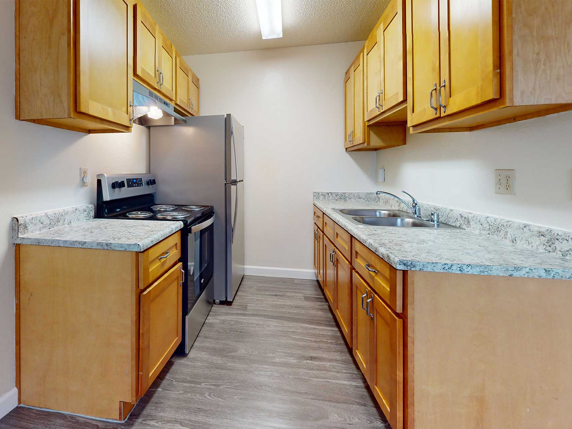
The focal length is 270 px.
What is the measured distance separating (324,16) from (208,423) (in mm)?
3108

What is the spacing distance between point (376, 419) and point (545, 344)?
800mm

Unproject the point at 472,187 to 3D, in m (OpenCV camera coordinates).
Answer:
(1.06, -0.16, 1.48)

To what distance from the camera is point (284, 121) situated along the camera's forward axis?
3048 mm

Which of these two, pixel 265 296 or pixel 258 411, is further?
pixel 265 296

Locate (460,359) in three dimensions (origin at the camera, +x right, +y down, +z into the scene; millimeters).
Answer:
(611, 505, 909)

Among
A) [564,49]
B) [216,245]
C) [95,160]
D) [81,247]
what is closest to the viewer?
[564,49]

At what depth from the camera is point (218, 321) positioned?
7.02 feet

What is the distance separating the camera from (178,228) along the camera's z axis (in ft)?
5.21

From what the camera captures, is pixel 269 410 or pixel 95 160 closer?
pixel 269 410

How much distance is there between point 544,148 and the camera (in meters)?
1.05

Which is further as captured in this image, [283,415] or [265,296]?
[265,296]

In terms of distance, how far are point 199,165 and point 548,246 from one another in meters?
2.34

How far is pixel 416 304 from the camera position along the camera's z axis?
3.04ft

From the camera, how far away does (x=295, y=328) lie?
2040 mm

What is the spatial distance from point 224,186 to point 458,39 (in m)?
1.88

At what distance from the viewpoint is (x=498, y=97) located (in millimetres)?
887

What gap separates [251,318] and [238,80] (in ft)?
8.45

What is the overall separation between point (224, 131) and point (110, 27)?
1.01 meters

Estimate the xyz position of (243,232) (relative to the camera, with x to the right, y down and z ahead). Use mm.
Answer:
(-481, 201, 3064)

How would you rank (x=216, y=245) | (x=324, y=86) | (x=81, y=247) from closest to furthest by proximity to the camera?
(x=81, y=247) < (x=216, y=245) < (x=324, y=86)

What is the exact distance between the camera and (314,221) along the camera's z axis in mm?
2945

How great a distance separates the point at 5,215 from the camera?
4.21ft
